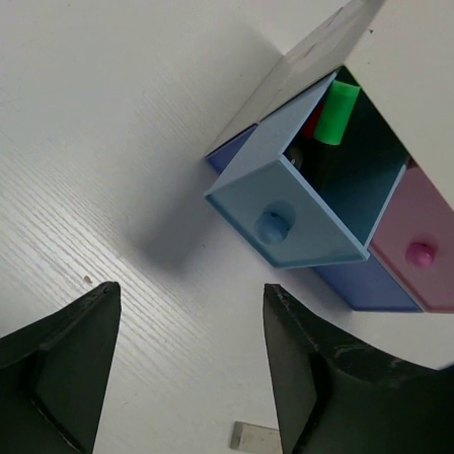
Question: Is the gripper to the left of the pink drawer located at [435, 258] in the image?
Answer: yes

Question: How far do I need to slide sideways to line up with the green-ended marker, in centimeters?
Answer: 7.6cm right, more or less.

